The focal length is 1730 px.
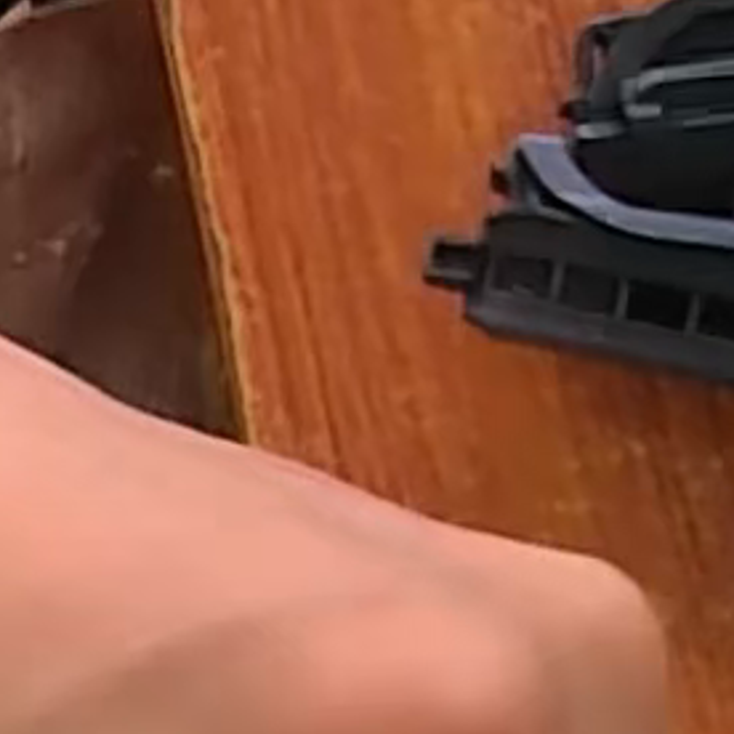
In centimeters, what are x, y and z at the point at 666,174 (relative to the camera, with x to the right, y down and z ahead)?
(4.0, -2.6, 23.2)

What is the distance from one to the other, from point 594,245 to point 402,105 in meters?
0.040

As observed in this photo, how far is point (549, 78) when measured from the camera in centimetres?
25.5

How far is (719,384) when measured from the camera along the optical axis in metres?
0.236

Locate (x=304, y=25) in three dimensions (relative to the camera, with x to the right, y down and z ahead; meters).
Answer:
(-0.009, -0.050, 0.257)

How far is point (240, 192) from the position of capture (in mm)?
255

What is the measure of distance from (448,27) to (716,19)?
0.040 m

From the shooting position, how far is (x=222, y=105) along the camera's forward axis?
255 mm

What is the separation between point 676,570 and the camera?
0.762 ft

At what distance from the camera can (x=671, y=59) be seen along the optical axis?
0.237 metres

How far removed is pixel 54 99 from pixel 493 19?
0.100m

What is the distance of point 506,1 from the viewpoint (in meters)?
0.258

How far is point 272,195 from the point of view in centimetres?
25.5

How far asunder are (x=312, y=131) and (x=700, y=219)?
2.33 inches

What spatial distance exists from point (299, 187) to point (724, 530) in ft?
0.257

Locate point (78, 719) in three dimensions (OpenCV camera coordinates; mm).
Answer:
(-23, 28, 135)

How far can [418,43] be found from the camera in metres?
0.255

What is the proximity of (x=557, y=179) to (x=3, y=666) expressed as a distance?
11.8 cm
